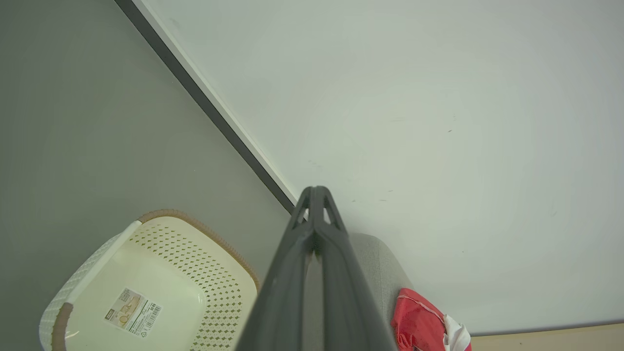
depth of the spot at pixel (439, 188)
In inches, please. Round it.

29 inches

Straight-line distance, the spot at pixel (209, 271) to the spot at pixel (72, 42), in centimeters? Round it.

53 centimeters

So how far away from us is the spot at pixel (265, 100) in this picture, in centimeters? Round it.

64 centimeters

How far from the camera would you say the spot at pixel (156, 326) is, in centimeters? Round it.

45 centimeters

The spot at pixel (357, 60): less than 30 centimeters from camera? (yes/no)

No

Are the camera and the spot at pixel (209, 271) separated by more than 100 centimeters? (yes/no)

No

